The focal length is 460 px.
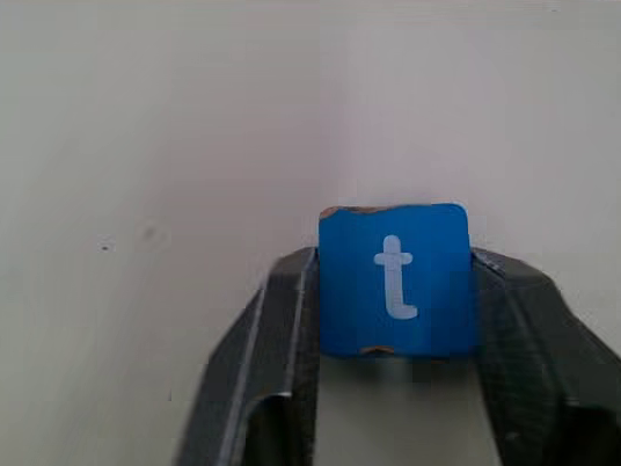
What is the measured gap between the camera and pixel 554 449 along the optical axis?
0.06 m

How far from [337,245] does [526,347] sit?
0.04 metres

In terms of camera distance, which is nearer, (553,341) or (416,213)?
(553,341)

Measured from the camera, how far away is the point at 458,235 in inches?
3.75

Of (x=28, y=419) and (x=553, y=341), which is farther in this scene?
(x=28, y=419)

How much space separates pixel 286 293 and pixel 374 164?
0.05 meters

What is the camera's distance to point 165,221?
0.383 feet

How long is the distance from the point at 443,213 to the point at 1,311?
0.11 m

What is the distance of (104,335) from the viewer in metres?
0.10

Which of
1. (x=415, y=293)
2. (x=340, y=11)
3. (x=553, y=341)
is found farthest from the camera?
(x=340, y=11)

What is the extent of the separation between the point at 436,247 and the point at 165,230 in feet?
0.22

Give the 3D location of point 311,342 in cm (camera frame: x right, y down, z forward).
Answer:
(0.0, 1.9, 8.0)

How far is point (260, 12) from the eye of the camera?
5.71 inches

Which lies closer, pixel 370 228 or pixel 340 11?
pixel 370 228

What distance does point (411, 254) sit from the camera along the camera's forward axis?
9.6 cm

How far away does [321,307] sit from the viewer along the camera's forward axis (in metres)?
0.10

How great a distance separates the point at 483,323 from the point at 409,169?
0.158ft

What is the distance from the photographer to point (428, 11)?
14.1cm

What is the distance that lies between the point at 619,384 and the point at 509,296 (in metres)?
0.02

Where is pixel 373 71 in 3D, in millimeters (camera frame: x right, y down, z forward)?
(18, -47, 133)

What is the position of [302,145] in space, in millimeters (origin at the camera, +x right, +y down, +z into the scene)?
(-2, -24, 124)

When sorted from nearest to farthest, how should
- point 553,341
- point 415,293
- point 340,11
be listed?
1. point 553,341
2. point 415,293
3. point 340,11

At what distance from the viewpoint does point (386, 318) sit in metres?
0.09
